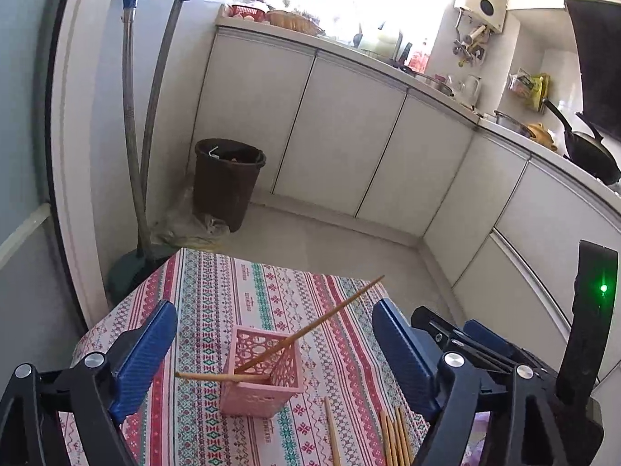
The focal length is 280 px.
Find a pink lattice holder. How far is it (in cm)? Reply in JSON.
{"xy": [247, 399], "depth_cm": 26.2}
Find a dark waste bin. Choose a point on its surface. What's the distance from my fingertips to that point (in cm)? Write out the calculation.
Where the fingertips would meet: pixel (275, 303), depth ≈ 13.1 cm
Dark waste bin: pixel (229, 166), depth ≈ 88.0 cm
Ahead = object depth − fingertip depth = 88.0 − 13.1 = 74.9 cm
Right of the fingertips ≈ -15.0 cm
Down from the fingertips ≈ -24.1 cm
Total distance = √(ahead² + right² + down²) = √(74.9² + (-15.0)² + (-24.1)²) = 80.1 cm
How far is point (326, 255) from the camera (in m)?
1.131
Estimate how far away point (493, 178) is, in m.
0.868
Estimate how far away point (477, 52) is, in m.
1.174
